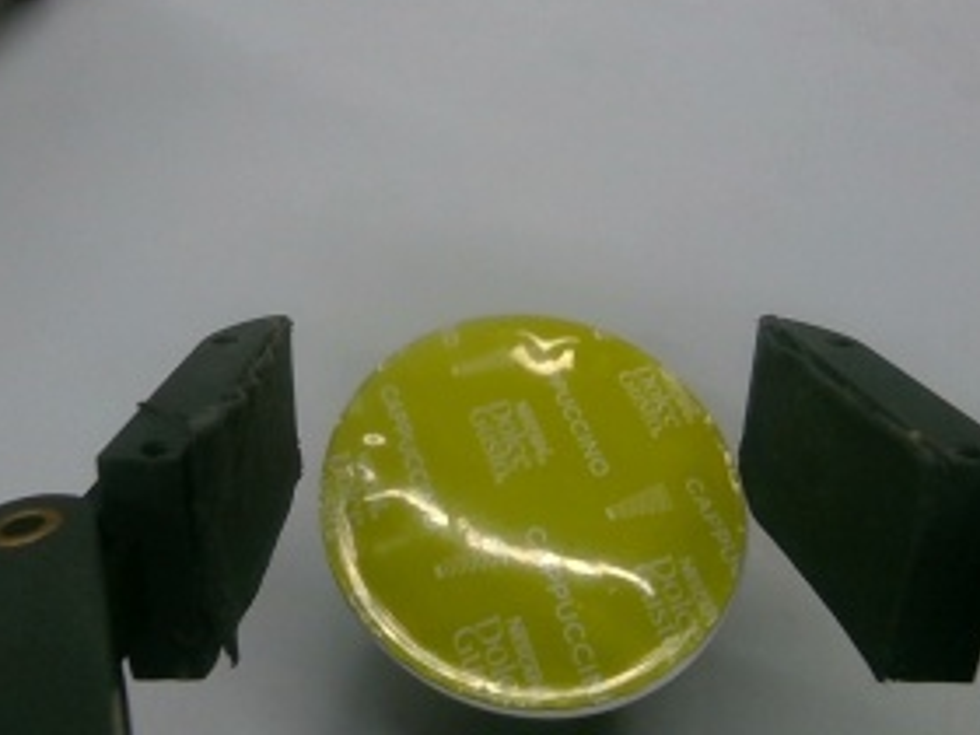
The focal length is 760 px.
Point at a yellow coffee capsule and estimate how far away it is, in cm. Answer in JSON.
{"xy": [533, 505], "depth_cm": 9.4}
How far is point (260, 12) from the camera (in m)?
0.221
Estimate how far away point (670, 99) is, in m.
0.202
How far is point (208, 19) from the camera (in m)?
0.219
